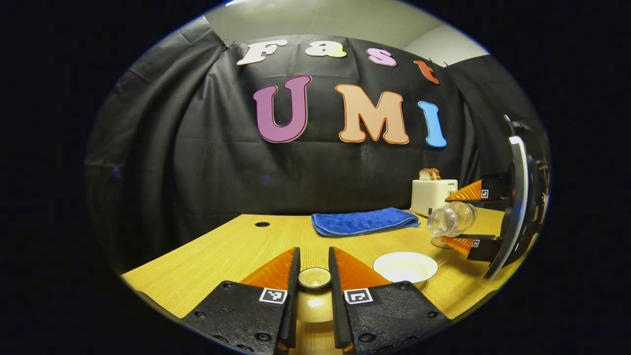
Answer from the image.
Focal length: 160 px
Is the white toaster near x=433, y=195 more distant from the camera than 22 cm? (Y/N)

Y.

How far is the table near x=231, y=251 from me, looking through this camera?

Approximately 30.0 cm.

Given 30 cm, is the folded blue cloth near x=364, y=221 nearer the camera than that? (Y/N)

N.

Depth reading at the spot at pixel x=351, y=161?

Approximately 66.7 cm.

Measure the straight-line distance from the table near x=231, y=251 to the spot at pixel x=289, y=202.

Approximately 40.3 cm.

